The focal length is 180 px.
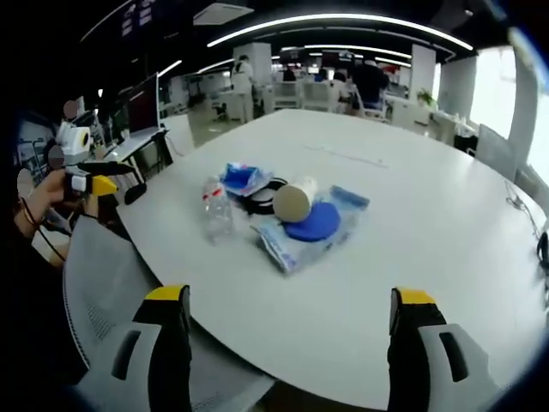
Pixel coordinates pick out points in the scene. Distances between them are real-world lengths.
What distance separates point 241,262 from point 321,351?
187 mm

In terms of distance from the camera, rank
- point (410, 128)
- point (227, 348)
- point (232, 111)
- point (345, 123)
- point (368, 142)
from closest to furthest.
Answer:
point (227, 348), point (368, 142), point (345, 123), point (410, 128), point (232, 111)

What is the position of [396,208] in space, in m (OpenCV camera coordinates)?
(0.249, -0.001, 0.355)

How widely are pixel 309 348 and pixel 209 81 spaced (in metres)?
6.226

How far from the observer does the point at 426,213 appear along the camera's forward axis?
33.5 centimetres

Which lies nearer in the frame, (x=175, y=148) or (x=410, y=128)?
(x=175, y=148)

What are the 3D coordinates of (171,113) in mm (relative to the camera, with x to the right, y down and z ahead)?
(-3453, -2882, 4161)

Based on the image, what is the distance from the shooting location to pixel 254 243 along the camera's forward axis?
12.39 inches

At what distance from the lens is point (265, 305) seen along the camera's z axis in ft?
0.757

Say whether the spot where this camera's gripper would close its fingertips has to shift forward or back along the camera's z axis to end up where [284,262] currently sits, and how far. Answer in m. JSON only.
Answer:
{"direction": "forward", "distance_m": 0.135}

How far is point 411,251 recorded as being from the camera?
0.269 m

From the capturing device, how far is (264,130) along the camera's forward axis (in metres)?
0.772

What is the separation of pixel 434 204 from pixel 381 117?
2.611 metres

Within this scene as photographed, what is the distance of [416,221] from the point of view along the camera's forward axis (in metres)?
0.322

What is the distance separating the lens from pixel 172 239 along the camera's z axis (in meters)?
0.326

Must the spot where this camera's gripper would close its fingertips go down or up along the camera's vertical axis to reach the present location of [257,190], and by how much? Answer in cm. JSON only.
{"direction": "up", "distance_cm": 9.6}

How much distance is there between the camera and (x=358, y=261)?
272mm

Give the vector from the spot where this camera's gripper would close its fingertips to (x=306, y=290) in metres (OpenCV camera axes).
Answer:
(0.019, 0.063, 0.116)

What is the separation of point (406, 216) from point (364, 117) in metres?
1.920

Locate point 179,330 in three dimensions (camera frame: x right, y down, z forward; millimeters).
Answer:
(-48, 55, 58)

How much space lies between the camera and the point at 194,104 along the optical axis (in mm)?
4401

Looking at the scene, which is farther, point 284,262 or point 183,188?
point 183,188

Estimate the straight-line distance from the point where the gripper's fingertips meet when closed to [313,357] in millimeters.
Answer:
140

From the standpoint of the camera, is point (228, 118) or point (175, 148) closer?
point (175, 148)

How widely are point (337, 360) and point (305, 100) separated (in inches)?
116.91

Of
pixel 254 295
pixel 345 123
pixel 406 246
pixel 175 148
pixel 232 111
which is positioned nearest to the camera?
pixel 254 295

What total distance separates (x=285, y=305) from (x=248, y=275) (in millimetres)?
76
